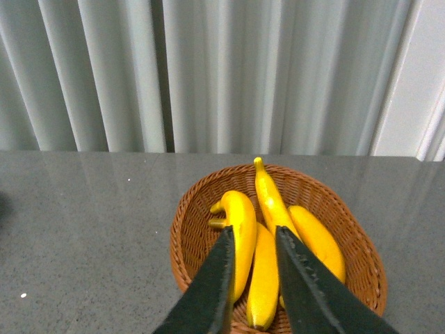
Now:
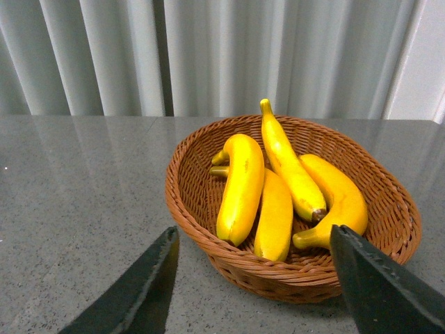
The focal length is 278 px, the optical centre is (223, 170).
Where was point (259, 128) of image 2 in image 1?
[253, 177]
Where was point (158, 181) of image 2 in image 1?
[161, 229]
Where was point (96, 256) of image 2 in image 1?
[109, 310]
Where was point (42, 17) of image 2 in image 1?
[52, 63]
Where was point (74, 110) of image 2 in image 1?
[80, 145]
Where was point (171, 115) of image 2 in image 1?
[172, 151]
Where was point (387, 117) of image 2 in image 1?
[374, 152]
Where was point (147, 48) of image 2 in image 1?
[149, 91]
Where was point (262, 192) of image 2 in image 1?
[254, 251]
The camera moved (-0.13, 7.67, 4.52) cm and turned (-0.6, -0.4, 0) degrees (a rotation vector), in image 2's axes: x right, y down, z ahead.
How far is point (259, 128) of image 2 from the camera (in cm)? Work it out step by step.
In image 1: (253, 177)
Lens distortion: small
Corrected for the turn = (253, 177) rotated by (0.6, 0.4, 0) degrees = (255, 174)
Disparity in y = 174 − 128 = 46 px
Pixels from centre = 174 − 170 = 4 px
Depth = (focal length × move down − pixels from centre × move ahead) / disparity = (278 × 7.67 − 4 × 4.52) / 46 = (2132.26 − 18.08) / 46 = 2114.18 / 46 = 46.0 cm
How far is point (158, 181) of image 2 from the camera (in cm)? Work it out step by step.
In image 1: (161, 229)
Lens distortion: small
Corrected for the turn = (161, 229) rotated by (0.6, 0.4, 0) degrees = (163, 226)
Disparity in y = 226 − 181 = 45 px
Pixels from centre = 226 − 170 = 56 px
Depth = (focal length × move down − pixels from centre × move ahead) / disparity = (278 × 7.67 − 56 × 4.52) / 45 = (2132.26 − 253.12) / 45 = 1879.14 / 45 = 41.8 cm
